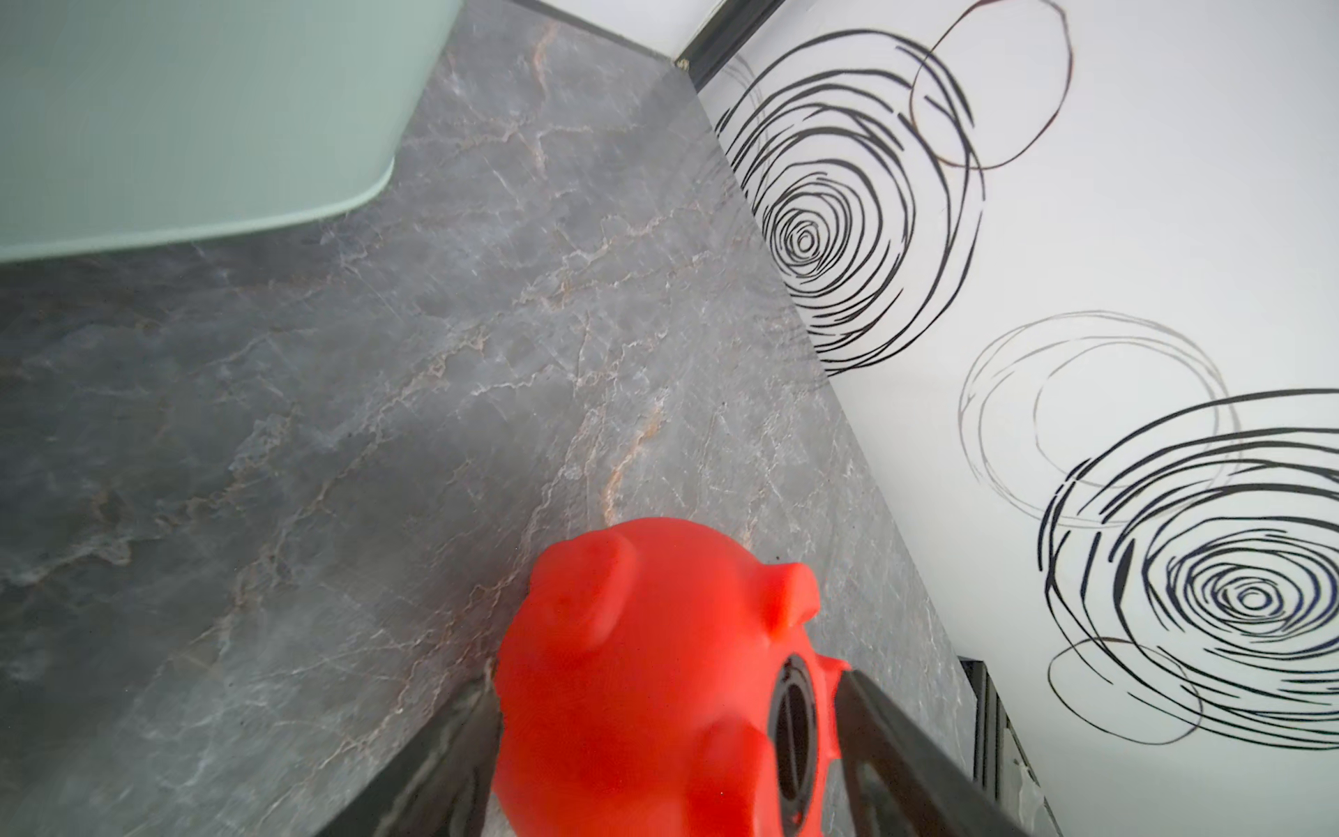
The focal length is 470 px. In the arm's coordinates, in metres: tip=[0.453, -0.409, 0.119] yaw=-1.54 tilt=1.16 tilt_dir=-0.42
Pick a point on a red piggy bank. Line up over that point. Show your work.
Red piggy bank: pixel (667, 687)
Going straight down, the gripper lands at: (617, 689)
Error right in the image ≈ 0.008 m
Error up in the image ≈ 0.001 m
Image right, in the arm's axes = (cos(yaw), sin(yaw)) = (cos(-1.54), sin(-1.54)) = (0.031, -1.000)
Image up, in the arm's axes = (-sin(yaw), cos(yaw)) = (1.000, 0.031)
Move = error right * image right + error up * image up = 0.008 * (0.031, -1.000) + 0.001 * (1.000, 0.031) = (0.001, -0.008) m
New position = tip + move = (0.453, -0.409) + (0.001, -0.008) = (0.454, -0.417) m
Length of the move = sqrt(0.001^2 + (-0.008)^2) = 0.008 m
Lined up already (within 0.02 m)? 0.008 < 0.02, so yes
